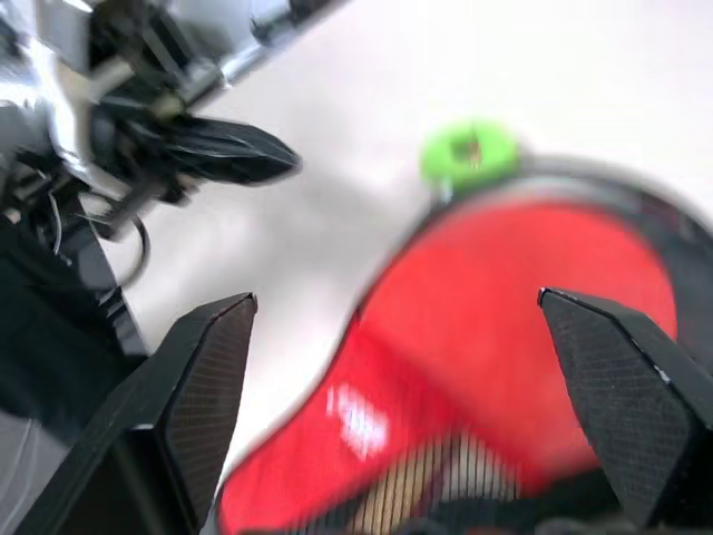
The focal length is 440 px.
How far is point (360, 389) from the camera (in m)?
0.21
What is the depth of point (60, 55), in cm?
19.4
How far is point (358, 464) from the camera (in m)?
0.20
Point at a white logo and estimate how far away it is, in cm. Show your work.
Position in the image: (364, 426)
Edges: (331, 388), (381, 448)
Apparent size = sqrt((381 - 331)^2 + (448 - 388)^2) = 78 px
True size: about 3.8 cm
Distance = focal length * true size / apparent size = 440 * 3.8 / 78 = 21.4 cm
